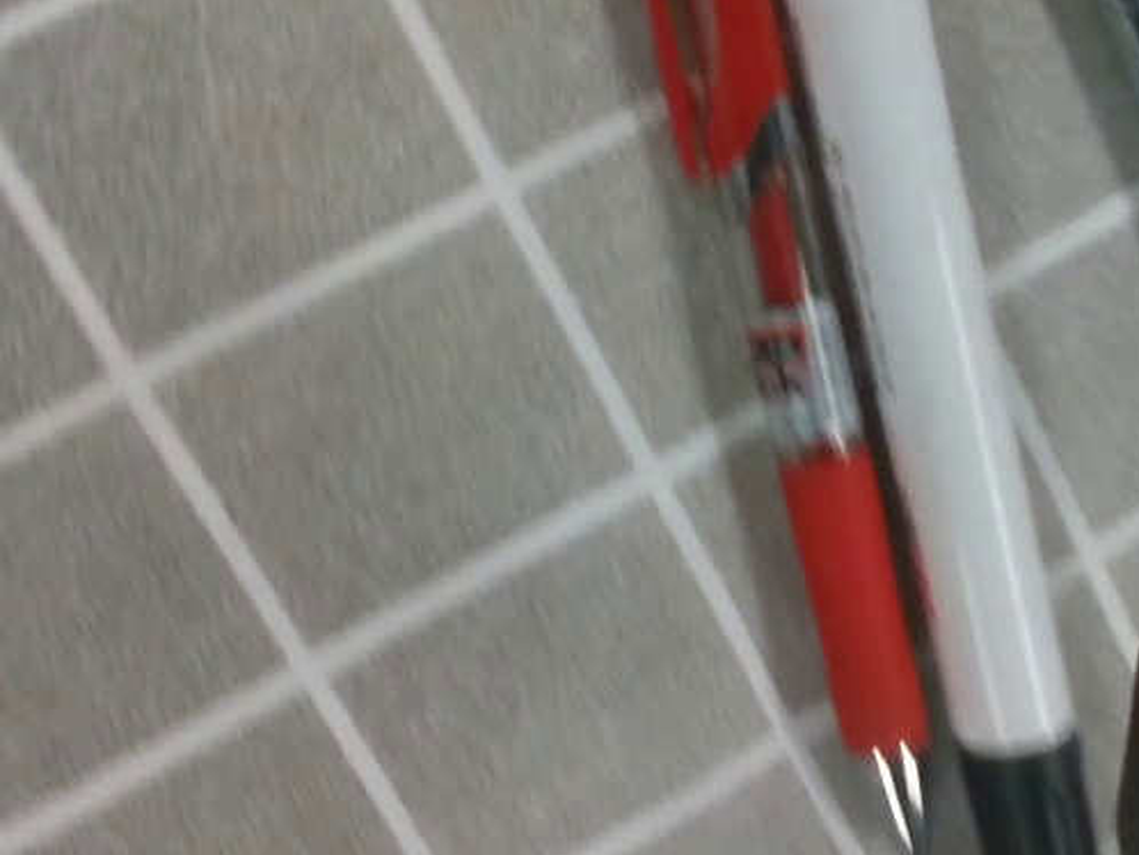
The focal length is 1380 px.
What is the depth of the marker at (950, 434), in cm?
16.2
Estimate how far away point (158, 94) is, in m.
0.16
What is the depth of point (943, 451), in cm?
16.6
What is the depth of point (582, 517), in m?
0.17
